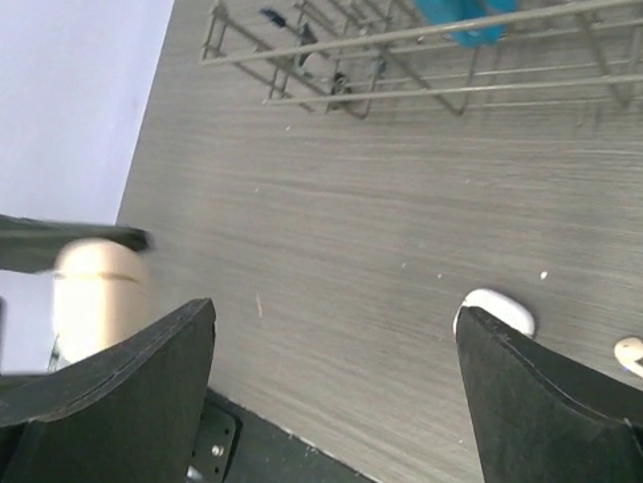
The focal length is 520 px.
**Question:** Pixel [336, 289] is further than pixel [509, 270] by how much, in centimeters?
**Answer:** by 9.7cm

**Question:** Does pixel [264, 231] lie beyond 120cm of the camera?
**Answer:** No.

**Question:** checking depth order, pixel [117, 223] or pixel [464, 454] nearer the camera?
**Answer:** Pixel [464, 454] sits closer.

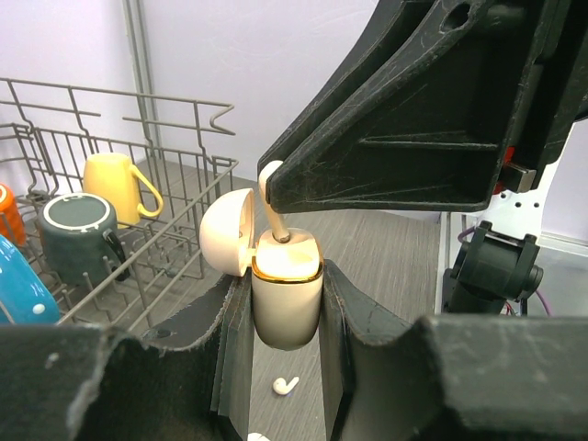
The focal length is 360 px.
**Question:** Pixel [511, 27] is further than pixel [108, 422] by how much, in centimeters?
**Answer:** by 7.2cm

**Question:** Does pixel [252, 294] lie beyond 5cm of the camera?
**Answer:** Yes.

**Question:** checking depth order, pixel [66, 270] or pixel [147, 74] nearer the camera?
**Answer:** Pixel [66, 270] sits closer.

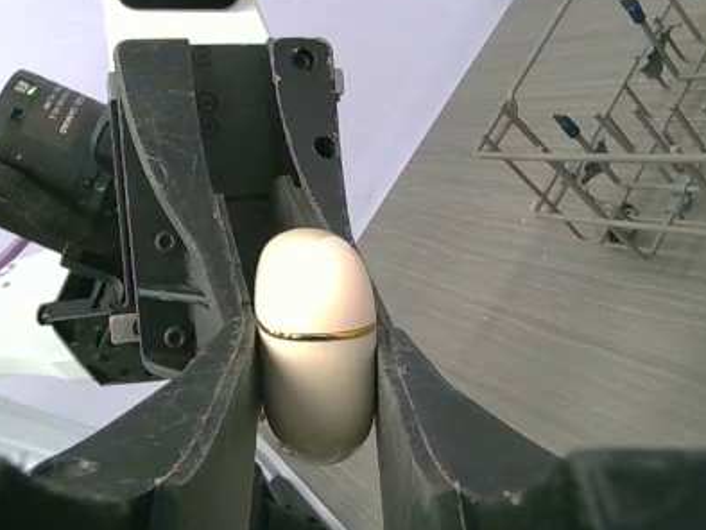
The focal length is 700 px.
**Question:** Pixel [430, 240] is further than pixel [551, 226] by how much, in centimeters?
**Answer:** by 12.2cm

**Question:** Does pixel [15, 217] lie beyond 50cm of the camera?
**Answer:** No.

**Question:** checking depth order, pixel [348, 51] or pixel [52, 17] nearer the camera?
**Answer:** Pixel [52, 17] sits closer.

